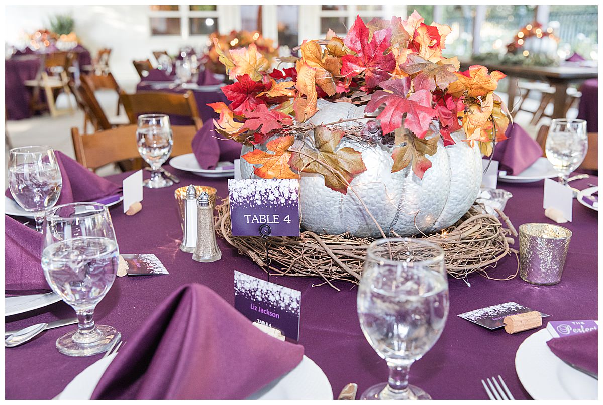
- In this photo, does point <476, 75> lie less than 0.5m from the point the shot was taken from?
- no
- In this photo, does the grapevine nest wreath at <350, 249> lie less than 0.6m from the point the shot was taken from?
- no
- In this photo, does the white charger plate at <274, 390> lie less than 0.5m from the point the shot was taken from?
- no
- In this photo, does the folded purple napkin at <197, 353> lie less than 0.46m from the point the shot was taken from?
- no
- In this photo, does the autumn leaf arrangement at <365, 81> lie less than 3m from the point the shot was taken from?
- yes
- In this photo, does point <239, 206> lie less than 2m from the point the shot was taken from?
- yes
